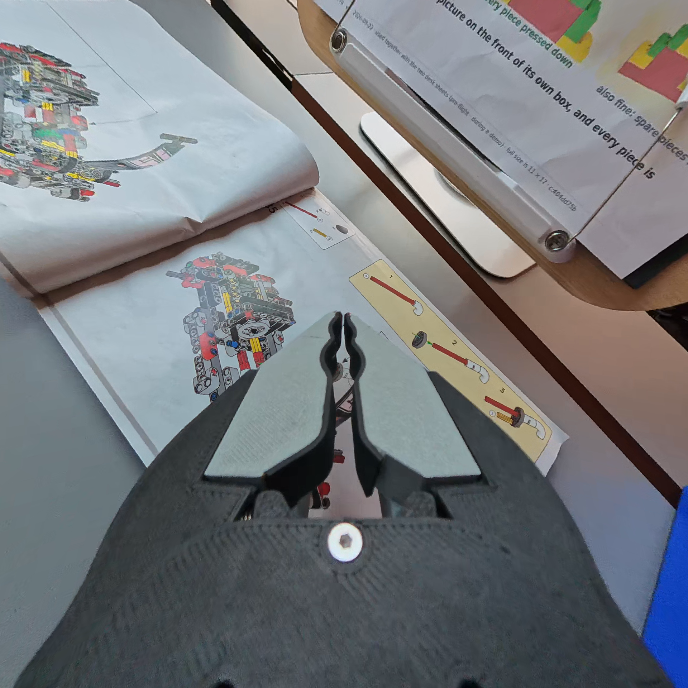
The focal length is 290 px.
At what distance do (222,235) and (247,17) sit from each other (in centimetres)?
32.3

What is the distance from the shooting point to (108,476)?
0.13 m

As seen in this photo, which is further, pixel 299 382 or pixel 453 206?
pixel 453 206

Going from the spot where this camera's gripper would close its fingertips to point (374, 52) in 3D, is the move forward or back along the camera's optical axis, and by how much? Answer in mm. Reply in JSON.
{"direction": "forward", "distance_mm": 39}

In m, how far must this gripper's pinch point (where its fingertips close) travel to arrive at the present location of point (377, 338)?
0.04

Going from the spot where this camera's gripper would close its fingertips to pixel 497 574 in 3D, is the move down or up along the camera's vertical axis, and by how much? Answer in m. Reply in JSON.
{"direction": "down", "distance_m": 0.051}

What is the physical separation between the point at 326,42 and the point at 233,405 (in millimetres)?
271

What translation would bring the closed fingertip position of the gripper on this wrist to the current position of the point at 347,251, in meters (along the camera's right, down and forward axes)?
(0.003, -0.055, 0.061)

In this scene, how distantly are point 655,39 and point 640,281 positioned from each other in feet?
0.39

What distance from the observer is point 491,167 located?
18.0 centimetres

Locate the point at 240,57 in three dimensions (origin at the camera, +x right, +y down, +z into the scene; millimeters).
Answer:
(-102, -283, 285)

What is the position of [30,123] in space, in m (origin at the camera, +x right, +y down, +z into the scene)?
(-0.183, -0.129, 0.169)

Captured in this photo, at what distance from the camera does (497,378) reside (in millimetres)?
204

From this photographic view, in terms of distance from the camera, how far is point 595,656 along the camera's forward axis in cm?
3.9

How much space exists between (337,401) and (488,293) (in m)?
0.17

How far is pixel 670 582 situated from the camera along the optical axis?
6.76 inches

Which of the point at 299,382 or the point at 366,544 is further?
the point at 299,382

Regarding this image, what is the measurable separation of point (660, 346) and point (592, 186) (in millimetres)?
225

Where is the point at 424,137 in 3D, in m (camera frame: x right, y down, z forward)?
(0.052, -0.134, 0.187)

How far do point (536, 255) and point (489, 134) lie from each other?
8.0 cm

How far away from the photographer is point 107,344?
0.473 feet

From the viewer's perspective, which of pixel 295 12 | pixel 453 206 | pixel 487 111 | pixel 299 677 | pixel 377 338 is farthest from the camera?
pixel 295 12

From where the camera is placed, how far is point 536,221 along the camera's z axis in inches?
6.60

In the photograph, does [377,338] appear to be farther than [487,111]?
No

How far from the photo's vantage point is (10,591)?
0.10 metres

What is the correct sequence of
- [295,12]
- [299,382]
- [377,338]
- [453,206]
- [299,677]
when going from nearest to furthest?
[299,677], [299,382], [377,338], [453,206], [295,12]

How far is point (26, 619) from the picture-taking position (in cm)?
10.3
